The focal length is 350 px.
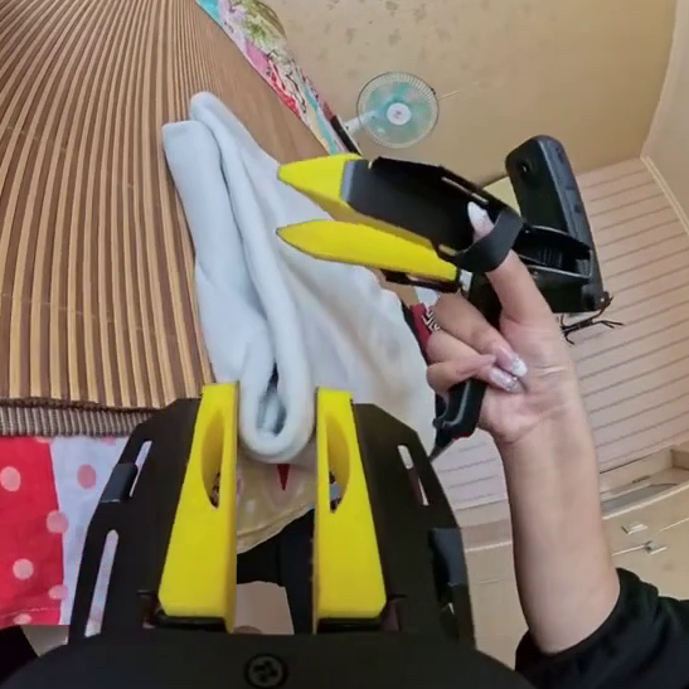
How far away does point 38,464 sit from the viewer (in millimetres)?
93

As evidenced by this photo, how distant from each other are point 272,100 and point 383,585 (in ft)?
2.923

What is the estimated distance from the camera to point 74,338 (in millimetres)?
124

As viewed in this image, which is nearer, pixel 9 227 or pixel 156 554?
pixel 156 554

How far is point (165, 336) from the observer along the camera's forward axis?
0.579 feet

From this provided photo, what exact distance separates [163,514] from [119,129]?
0.864 ft

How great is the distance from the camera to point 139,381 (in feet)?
0.488

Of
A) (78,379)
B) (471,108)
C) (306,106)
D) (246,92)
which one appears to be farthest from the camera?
(471,108)

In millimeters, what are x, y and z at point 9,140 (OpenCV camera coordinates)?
(-163, -116, 113)

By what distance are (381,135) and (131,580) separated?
5.979 ft

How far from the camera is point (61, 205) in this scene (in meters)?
0.136

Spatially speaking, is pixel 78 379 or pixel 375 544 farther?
pixel 78 379

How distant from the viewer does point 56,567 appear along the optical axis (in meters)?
0.088

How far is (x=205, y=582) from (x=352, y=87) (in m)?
1.995

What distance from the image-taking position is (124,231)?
0.175 m

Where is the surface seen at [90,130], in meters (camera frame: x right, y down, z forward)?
(-0.154, -0.147, 0.170)

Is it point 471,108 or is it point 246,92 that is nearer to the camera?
point 246,92

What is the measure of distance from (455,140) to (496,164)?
0.464 meters

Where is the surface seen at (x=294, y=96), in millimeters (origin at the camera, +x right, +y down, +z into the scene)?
(-122, -769, 956)

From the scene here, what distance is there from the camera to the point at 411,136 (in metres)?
1.527

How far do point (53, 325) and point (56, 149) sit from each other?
0.375 ft

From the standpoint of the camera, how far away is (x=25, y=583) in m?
0.076

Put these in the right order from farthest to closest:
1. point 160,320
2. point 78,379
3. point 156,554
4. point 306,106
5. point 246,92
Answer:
point 306,106 > point 246,92 > point 160,320 > point 78,379 > point 156,554
